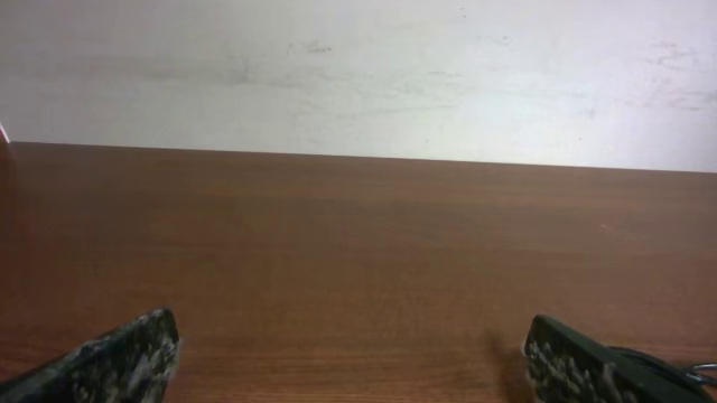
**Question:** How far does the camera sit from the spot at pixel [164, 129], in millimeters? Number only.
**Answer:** 591

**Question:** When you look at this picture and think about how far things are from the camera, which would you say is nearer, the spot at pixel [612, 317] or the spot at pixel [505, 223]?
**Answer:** spot at pixel [612, 317]

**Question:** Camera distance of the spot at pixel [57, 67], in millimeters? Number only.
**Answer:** 537

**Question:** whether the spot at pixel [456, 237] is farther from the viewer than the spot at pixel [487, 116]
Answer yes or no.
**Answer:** No

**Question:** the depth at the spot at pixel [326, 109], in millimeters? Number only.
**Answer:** 583

